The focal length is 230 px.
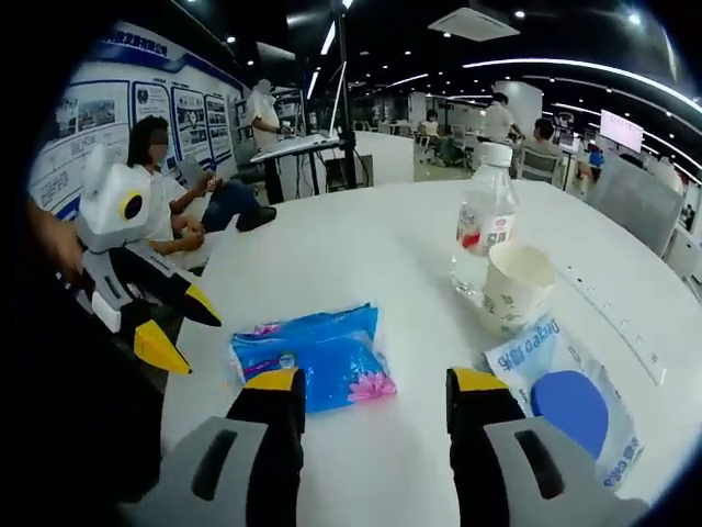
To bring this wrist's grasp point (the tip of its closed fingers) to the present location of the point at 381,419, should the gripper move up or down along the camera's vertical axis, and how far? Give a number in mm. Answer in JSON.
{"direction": "down", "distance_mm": 67}

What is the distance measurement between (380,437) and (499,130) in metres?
3.754

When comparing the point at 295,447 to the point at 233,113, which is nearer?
the point at 295,447

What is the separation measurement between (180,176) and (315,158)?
6.292 feet

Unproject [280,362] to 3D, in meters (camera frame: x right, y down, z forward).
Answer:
(-0.076, 0.079, 0.175)

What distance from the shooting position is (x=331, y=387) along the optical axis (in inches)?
6.58

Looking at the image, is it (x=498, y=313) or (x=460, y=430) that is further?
(x=498, y=313)

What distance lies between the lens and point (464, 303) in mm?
260

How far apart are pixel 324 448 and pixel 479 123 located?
5.674 meters

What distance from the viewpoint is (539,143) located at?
5.671ft

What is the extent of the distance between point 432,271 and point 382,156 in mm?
1929

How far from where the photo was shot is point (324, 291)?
0.955ft

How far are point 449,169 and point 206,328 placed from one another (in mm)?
4290

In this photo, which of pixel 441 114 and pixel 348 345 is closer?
pixel 348 345

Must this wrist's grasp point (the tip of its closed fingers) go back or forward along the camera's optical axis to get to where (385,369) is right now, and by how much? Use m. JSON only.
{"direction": "forward", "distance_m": 0.045}

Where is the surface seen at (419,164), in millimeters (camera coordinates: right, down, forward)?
(918, -1968, 3997)

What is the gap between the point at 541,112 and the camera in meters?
3.046

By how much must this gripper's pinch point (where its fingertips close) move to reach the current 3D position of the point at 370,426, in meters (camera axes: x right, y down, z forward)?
(-0.012, 0.071, 0.028)

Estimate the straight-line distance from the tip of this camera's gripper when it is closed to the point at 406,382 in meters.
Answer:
0.077

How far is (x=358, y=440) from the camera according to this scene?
0.146 metres

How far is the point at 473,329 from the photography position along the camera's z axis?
8.97 inches

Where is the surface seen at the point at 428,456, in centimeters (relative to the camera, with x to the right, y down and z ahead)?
(4.4, 14.3, 13.1)

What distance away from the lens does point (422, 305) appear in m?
0.264

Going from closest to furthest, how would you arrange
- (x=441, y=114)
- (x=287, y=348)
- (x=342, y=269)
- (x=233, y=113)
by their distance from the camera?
(x=287, y=348) → (x=342, y=269) → (x=233, y=113) → (x=441, y=114)

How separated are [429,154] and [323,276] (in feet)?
14.982

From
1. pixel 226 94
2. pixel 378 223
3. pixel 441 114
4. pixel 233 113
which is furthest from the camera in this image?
pixel 441 114

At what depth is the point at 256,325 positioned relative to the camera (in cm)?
24.7
